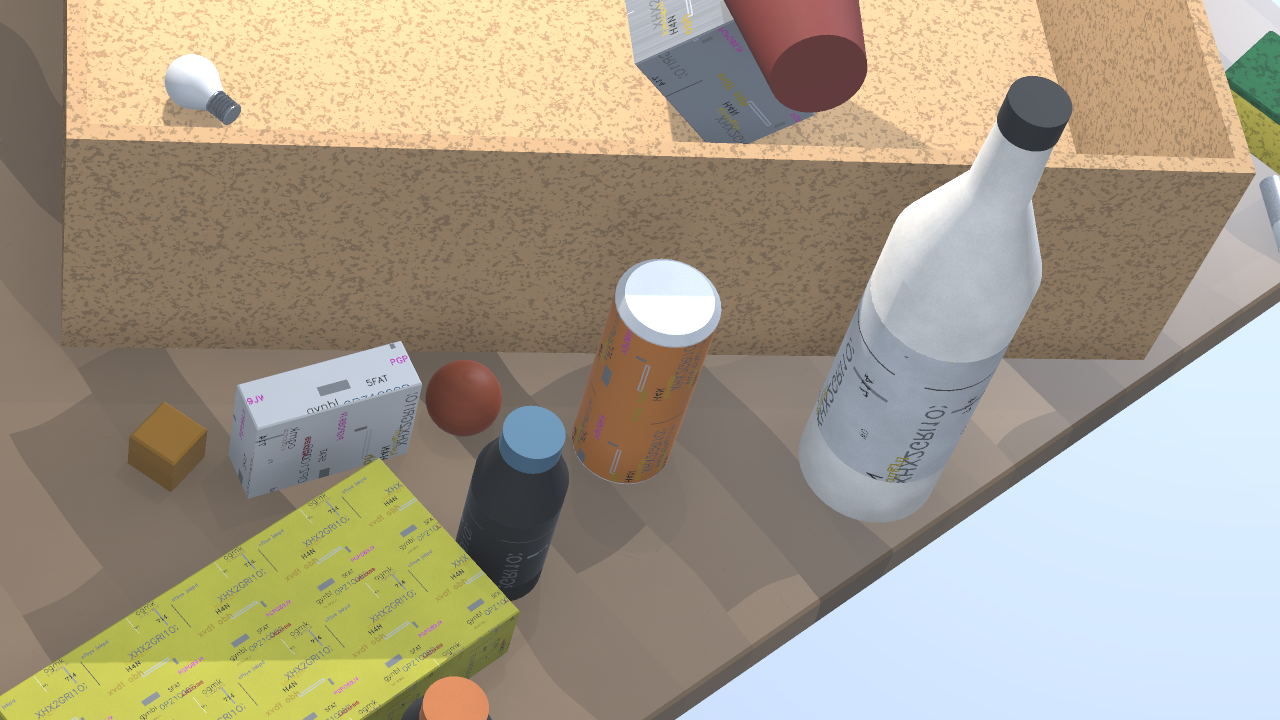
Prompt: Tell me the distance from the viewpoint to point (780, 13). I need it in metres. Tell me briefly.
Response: About 1.36 metres from the camera.

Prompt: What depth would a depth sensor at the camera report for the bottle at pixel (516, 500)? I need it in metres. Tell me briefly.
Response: 1.27 metres from the camera.

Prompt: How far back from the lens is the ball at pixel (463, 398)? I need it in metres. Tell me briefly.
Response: It's 1.36 metres away.

